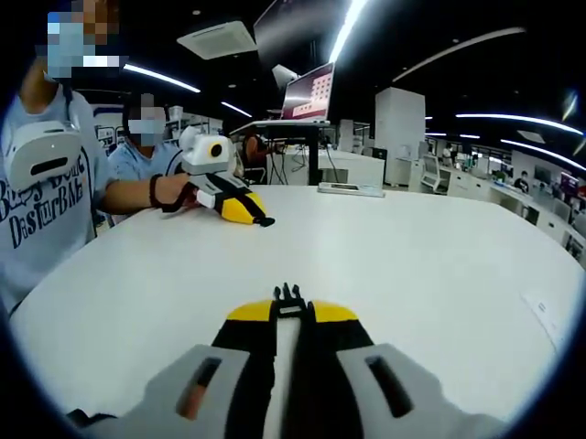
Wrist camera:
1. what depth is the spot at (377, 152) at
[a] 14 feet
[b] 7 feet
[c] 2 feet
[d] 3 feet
a
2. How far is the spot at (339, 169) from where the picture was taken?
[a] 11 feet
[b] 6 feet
b
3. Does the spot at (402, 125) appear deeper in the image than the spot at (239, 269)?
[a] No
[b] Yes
b
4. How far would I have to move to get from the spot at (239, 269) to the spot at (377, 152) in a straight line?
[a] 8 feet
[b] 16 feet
b
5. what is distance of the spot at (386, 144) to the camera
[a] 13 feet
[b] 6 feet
a
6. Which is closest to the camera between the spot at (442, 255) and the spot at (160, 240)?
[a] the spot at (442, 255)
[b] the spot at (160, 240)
a
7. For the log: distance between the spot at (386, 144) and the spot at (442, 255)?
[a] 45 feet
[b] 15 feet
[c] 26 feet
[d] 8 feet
b
